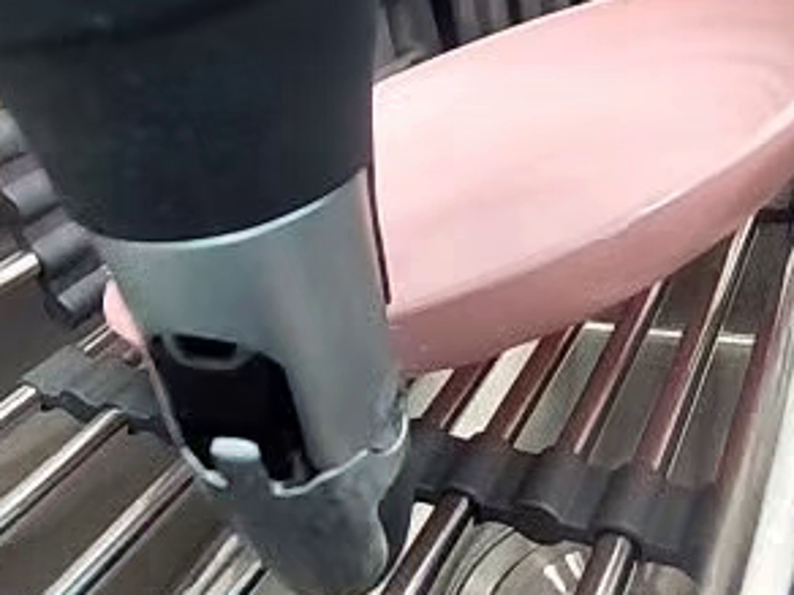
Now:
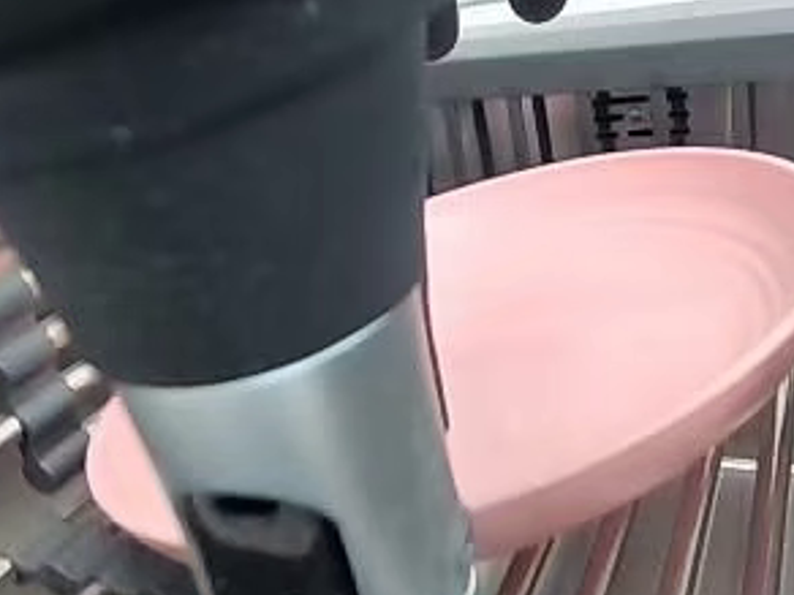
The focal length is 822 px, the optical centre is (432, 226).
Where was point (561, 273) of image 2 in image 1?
[577, 128]
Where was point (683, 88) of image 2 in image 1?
out of view
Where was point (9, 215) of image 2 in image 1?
on the gripper
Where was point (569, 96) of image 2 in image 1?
out of view
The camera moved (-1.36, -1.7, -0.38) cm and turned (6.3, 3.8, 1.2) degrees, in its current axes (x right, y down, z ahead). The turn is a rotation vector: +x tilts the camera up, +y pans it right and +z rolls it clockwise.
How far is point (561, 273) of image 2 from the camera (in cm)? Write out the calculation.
Match in image 1: (577, 128)
Lens distortion: small
With the camera's turn undone = (577, 128) rotated by (-6.3, -3.8, -1.2) degrees = (519, 217)
Disparity in y = 217 - 273 = -56 px
Pixels from centre = 217 - 226 = -9 px
Depth = (focal length * move down - pixels from centre * move ahead) / disparity = (822 * (-1.7) - (-9) * (-0.38)) / (-56) = (-1397.4 - 3.42) / (-56) = -1400.82 / (-56) = 25.0 cm
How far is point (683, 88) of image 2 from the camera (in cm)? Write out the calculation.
Match in image 1: out of view, so can't triangulate
Depth ~ 28.9 cm
